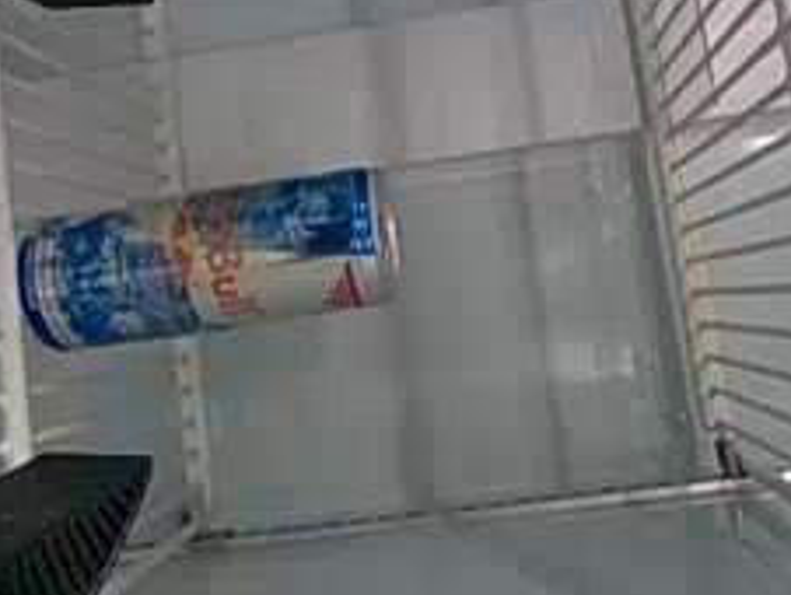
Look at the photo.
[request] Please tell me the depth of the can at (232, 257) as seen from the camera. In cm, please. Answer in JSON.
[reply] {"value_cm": 26.4}
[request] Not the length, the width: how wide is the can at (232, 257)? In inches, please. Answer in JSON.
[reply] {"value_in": 2.0}
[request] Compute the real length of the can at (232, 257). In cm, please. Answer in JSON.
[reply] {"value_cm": 13.5}
